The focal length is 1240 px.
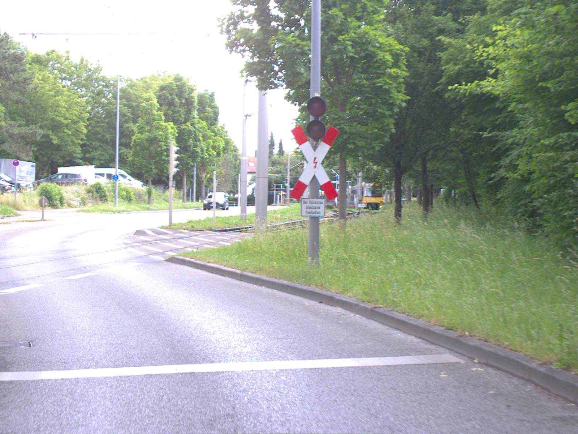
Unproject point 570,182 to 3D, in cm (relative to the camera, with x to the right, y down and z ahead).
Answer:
(530, -65, 2331)

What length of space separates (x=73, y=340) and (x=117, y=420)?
179 inches

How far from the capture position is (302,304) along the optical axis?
16.5 m

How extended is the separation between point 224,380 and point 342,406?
5.07 ft

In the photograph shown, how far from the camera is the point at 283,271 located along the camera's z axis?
799 inches

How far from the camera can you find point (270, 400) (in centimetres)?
898

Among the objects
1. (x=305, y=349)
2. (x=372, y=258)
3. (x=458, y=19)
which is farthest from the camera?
(x=458, y=19)

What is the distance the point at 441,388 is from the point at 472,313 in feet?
9.50

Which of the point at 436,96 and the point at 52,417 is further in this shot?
the point at 436,96

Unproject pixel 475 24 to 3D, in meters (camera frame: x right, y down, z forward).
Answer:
(5.67, -5.81, 37.55)

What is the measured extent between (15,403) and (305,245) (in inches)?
603

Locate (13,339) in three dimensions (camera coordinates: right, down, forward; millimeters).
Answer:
(-2883, 1272, 12978)

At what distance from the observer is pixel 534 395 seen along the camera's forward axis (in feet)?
30.0

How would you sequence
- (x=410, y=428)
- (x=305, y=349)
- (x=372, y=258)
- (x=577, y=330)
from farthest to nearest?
1. (x=372, y=258)
2. (x=305, y=349)
3. (x=577, y=330)
4. (x=410, y=428)

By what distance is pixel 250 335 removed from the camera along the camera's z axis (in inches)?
515

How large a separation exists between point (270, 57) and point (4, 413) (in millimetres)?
20280

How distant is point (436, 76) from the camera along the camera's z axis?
35748 millimetres

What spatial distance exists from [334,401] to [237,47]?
19.8 metres

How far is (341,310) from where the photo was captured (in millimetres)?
15586

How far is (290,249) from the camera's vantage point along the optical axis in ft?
81.6

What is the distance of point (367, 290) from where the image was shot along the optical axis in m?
16.2

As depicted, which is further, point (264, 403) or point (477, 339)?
point (477, 339)

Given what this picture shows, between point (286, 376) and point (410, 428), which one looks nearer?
point (410, 428)
